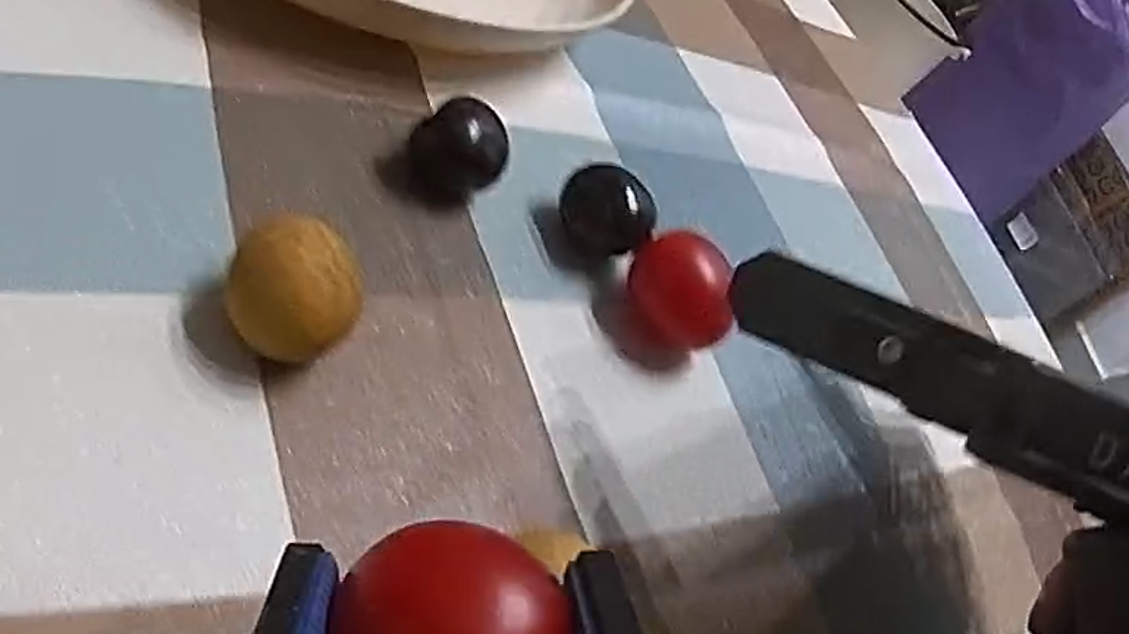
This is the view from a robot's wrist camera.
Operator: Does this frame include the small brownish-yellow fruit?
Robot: yes
